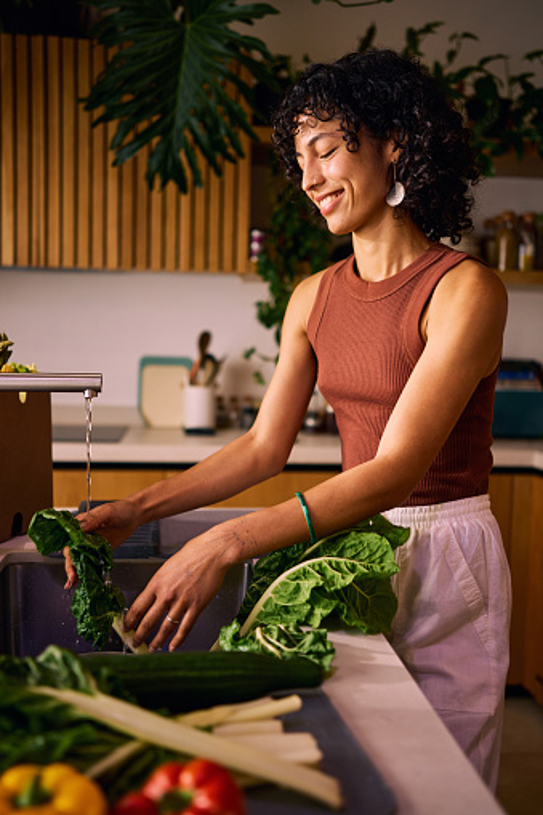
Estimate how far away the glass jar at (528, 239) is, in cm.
322.9
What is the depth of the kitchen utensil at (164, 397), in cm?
329.3
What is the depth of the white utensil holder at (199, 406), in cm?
303.3
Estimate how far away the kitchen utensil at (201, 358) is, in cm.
315.4
